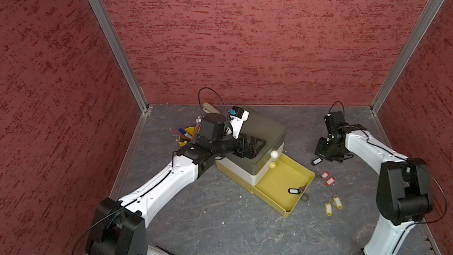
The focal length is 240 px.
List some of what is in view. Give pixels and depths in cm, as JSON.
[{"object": "white middle drawer", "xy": [235, 167], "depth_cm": 84.7}, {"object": "olive three-drawer desk organizer", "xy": [247, 172], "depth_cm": 82.8}, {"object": "beige eraser", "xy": [207, 107], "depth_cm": 118.4}]
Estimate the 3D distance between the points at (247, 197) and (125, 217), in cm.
53.0
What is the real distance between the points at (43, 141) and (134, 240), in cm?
46.3
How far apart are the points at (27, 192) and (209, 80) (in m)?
0.763
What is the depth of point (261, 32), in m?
0.958
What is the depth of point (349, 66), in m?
1.083
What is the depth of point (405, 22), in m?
0.932
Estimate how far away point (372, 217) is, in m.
0.882
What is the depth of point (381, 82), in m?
1.164
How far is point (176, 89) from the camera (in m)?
1.188
